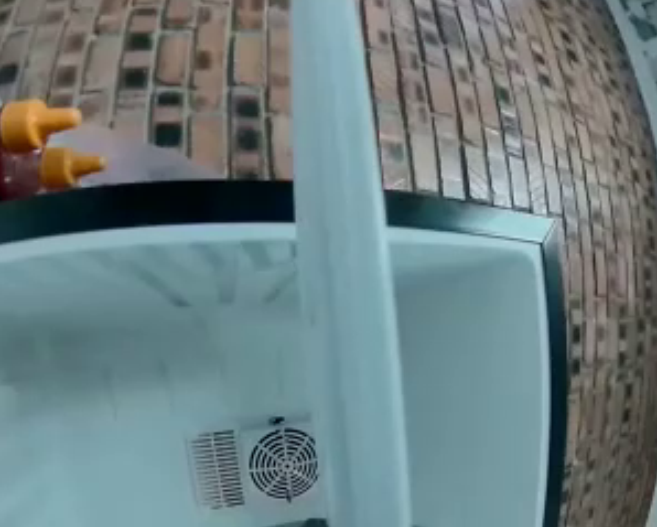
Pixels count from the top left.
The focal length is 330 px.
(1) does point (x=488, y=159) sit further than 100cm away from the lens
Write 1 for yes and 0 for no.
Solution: 0
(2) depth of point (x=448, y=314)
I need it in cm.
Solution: Approx. 26.0cm.
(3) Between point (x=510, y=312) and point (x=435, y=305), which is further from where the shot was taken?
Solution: Point (x=435, y=305).
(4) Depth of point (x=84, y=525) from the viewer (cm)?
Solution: Approx. 23.0cm.
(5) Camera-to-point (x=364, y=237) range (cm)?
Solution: Approx. 7.0cm.
